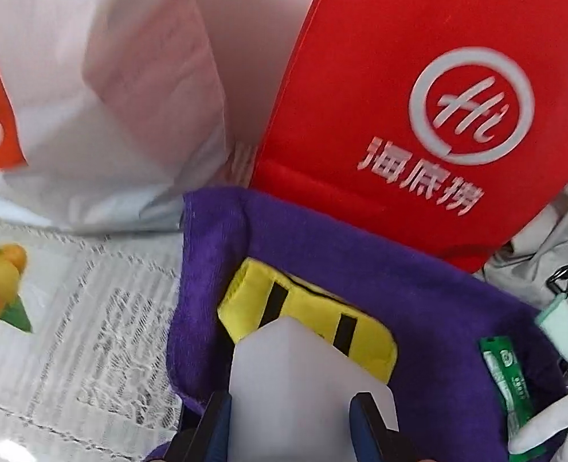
Q1. Work out how far the point at (373,141) is from the point at (62,356). In inches, please. A rough figure will do.
A1. 9 inches

Q2. Where along the depth axis is the point at (317,140), counting from the camera? In inches, please. A rough figure will do.
A2. 9 inches

Q3. What's the camera depth reading for the point at (62,356)? In inches, please. A rough figure will do.
A3. 7 inches

Q4. distance camera the point at (160,161)
In inches, please. A rough figure will do.
A4. 8 inches

